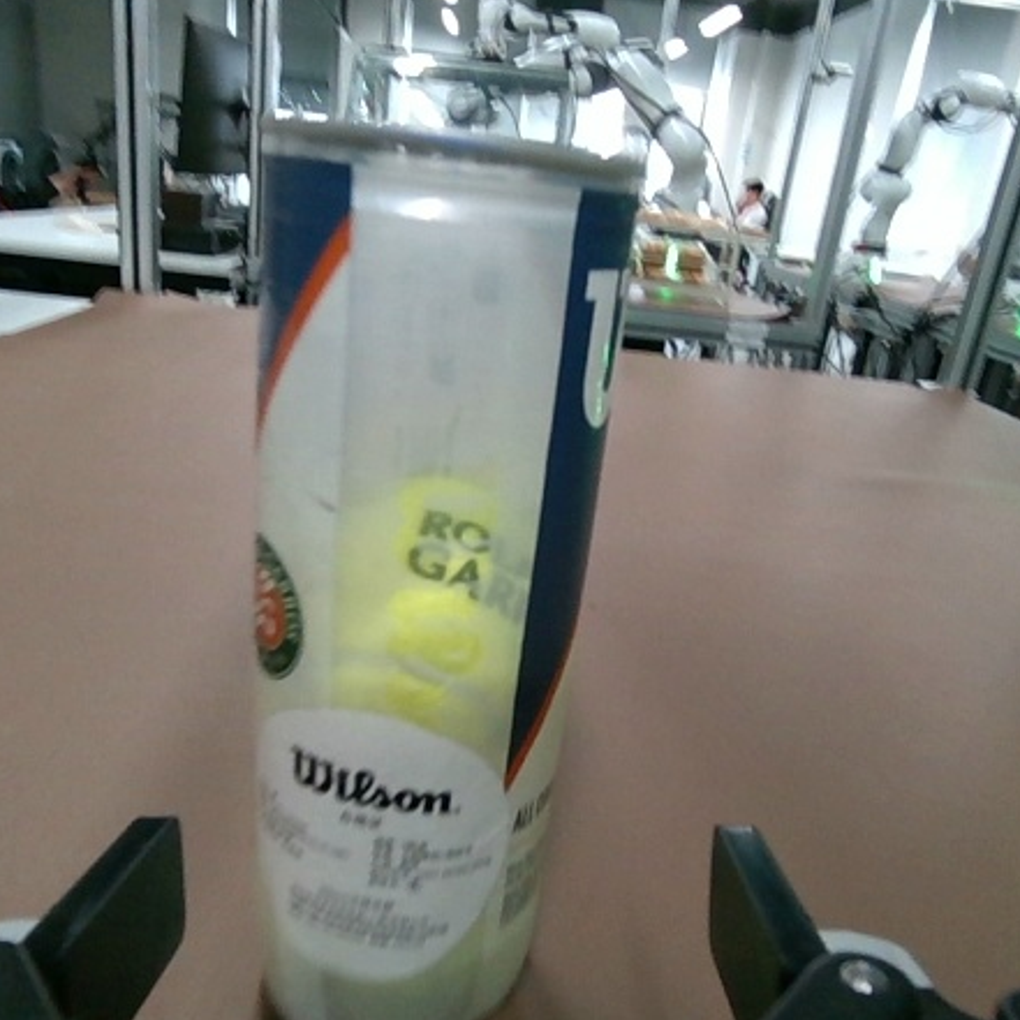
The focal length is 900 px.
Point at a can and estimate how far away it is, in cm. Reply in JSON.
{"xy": [429, 320], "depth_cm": 15.3}
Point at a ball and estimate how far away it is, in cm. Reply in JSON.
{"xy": [433, 593], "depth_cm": 17.1}
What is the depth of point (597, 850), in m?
0.30
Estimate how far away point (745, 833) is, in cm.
14.4
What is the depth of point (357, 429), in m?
0.16
